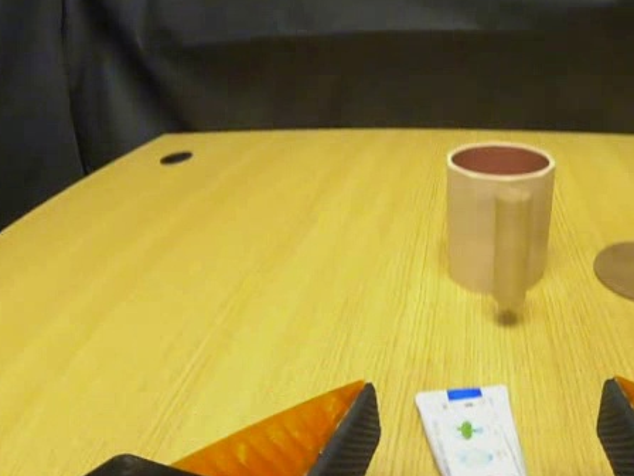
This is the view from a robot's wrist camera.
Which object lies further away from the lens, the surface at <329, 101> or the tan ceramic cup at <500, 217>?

the surface at <329, 101>

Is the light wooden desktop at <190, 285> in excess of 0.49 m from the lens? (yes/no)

no

